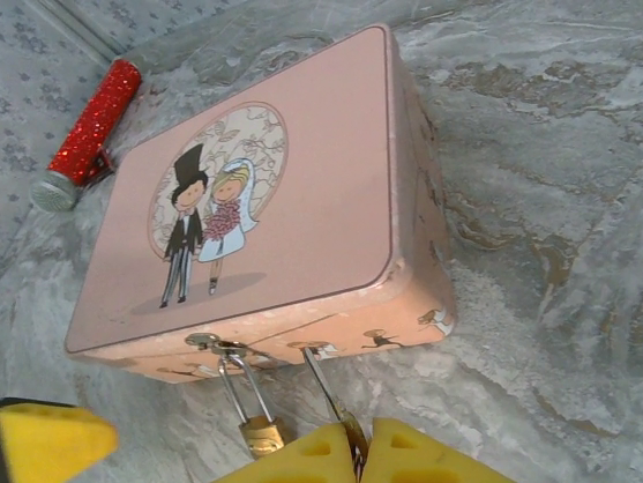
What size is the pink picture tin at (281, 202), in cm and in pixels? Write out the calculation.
Real size ≈ 24.4 cm
Opposite edges: (100, 231), (440, 178)
Size in the image = √((440 - 100)² + (231 - 178)²) = 344 px
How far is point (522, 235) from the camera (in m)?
0.260
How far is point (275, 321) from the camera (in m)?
0.216
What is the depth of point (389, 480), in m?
0.070
